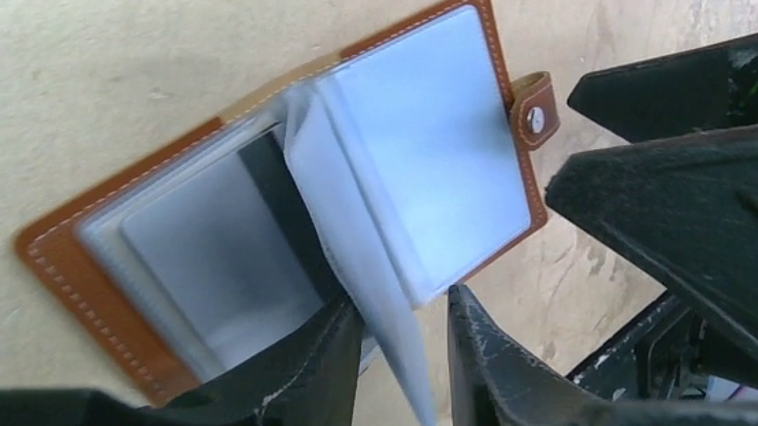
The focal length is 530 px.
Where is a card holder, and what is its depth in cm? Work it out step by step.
Pixel: (364, 86)
Endpoints: (244, 99), (367, 307)
Span in pixels = √((367 − 244)² + (307 − 99)²) = 242 px
Actual span ≈ 7.1 cm
Distance = focal length × actual span / span in pixels = 530 × 7.1 / 242 = 15.5 cm
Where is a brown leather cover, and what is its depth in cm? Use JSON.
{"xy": [51, 251], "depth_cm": 12.4}
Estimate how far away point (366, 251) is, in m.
0.17
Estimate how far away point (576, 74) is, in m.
0.28
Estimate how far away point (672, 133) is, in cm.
18.1
